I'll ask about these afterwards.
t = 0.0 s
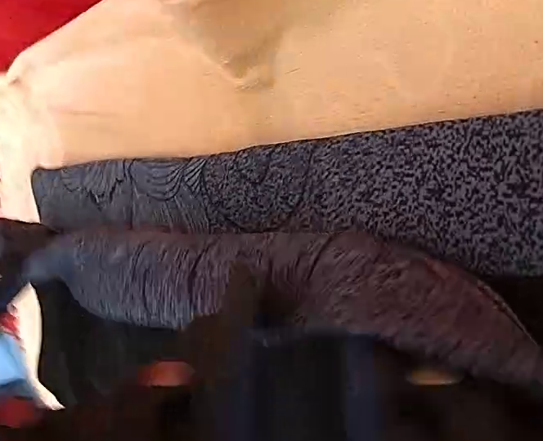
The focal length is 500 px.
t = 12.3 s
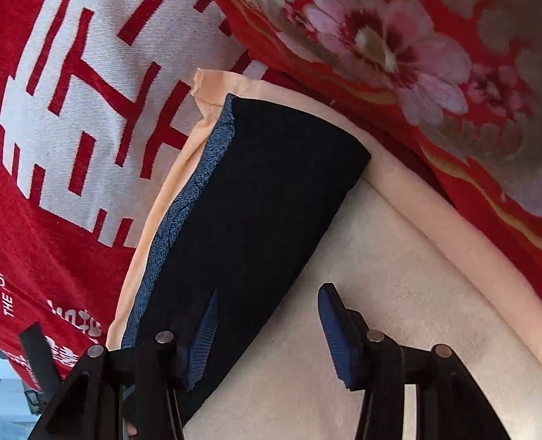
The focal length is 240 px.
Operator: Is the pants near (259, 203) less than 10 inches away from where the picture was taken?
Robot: yes
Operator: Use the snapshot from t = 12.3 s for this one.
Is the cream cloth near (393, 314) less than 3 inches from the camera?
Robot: no
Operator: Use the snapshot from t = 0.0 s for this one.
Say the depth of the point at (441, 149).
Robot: around 5 inches
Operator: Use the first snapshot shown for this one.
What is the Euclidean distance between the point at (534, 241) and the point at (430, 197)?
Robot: around 1 inch
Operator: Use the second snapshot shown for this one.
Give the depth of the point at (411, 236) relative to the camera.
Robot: around 4 inches
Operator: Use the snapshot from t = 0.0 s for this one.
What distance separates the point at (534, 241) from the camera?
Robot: around 4 inches
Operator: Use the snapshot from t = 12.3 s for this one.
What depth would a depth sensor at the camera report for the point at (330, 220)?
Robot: around 5 inches
